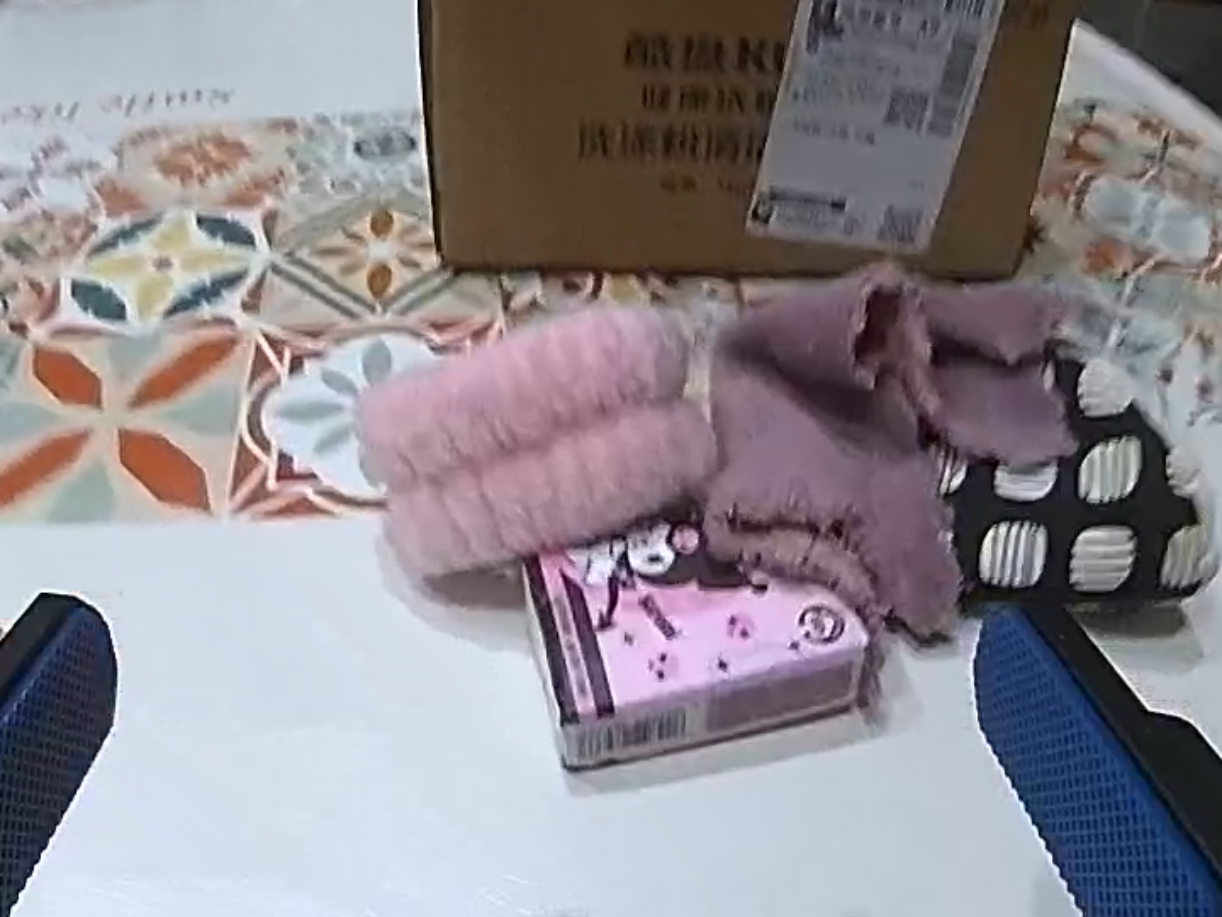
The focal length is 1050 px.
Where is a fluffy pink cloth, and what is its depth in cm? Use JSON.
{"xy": [608, 472], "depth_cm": 23.9}
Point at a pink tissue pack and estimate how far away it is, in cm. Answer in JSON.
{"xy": [664, 649], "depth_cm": 21.9}
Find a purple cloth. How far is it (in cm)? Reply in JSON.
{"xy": [834, 388], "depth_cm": 28.2}
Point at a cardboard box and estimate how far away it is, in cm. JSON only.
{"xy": [618, 5], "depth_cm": 33.1}
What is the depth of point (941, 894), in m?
0.19
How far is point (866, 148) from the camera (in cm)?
35.8
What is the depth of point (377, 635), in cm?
25.5
